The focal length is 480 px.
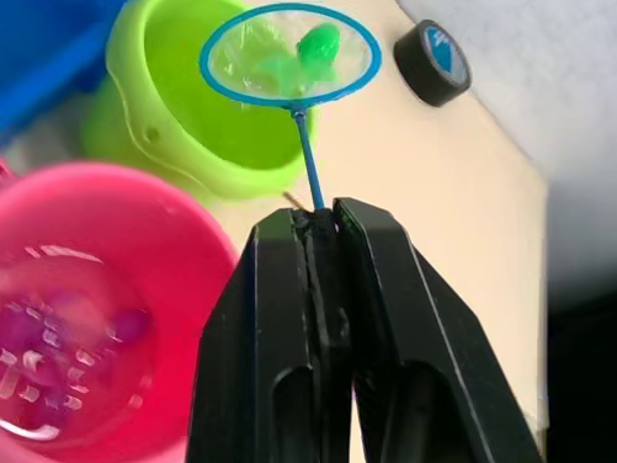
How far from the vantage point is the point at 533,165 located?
29.31 inches

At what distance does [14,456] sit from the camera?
0.130 m

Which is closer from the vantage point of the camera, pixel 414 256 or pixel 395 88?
pixel 414 256

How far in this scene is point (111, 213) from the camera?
0.202m

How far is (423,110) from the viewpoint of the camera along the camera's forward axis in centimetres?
54.6

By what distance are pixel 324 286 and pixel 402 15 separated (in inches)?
24.39

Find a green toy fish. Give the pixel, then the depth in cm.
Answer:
(317, 47), 21.4 cm

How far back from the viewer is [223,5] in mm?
256

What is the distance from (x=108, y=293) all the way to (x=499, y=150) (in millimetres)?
580

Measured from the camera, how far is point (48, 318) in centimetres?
20.5

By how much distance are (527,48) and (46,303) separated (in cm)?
64.3

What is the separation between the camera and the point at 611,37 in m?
0.594

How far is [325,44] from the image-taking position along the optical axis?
0.706ft

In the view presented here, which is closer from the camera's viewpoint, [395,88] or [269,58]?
[269,58]

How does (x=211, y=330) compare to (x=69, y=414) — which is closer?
(x=211, y=330)

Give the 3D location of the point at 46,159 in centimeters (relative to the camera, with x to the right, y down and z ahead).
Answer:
(-13.6, -3.7, 24.1)

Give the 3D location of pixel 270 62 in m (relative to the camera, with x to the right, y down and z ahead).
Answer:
(-0.017, -0.075, 0.211)

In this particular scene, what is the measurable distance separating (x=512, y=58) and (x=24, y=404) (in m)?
0.668
